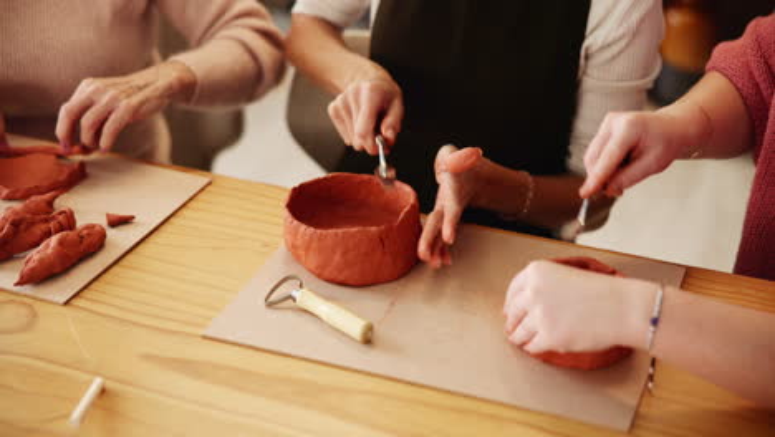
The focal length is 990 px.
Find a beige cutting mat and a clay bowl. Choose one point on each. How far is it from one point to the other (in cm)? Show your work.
Beige cutting mat: pixel (449, 330), depth ≈ 104.3 cm
Clay bowl: pixel (353, 229), depth ≈ 106.6 cm
Gap across the image ≈ 14.7 cm
Depth gap = 106.6 − 104.3 = 2.3 cm
Total distance = √(gap across the image² + depth gap²) = √(14.7² + 2.3²) = 14.9 cm
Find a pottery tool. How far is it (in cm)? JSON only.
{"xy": [322, 310], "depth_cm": 104.5}
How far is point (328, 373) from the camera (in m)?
0.99
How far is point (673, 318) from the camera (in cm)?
96.1
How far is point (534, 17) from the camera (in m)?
1.42
